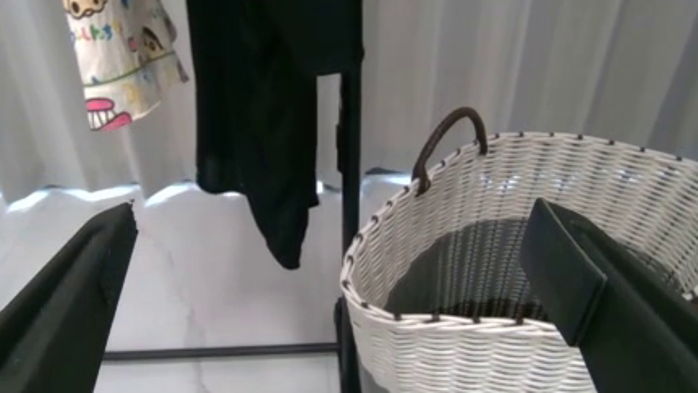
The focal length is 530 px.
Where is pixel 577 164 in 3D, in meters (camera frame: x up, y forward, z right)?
(0.044, 0.772, 0.318)

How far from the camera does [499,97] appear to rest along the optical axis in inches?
53.45

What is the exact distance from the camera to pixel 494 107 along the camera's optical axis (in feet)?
4.494

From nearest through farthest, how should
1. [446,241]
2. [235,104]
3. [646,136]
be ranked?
[235,104] < [446,241] < [646,136]

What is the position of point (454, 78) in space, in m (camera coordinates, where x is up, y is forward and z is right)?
(0.286, 1.328, 0.252)

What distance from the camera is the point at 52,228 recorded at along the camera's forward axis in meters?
1.283

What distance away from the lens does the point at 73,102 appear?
124.9 centimetres

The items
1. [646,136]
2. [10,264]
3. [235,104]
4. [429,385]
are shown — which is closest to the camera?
[429,385]

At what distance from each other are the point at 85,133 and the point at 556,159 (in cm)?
111.2

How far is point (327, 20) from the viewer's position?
0.502 metres

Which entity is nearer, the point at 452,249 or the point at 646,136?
the point at 452,249

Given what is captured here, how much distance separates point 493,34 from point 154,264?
0.961 metres

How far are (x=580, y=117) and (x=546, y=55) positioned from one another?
0.200 metres

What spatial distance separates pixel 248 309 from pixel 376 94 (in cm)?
63.2

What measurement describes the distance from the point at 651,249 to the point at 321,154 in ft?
2.604

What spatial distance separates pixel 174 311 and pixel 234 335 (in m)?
0.154

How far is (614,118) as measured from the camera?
140.4 centimetres

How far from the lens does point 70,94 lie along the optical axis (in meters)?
1.239

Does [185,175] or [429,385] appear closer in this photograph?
[429,385]

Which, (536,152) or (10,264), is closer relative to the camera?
(536,152)

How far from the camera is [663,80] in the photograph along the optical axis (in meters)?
1.352

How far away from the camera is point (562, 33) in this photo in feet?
4.196

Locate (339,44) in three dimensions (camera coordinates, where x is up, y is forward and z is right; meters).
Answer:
(0.146, 0.513, -0.011)
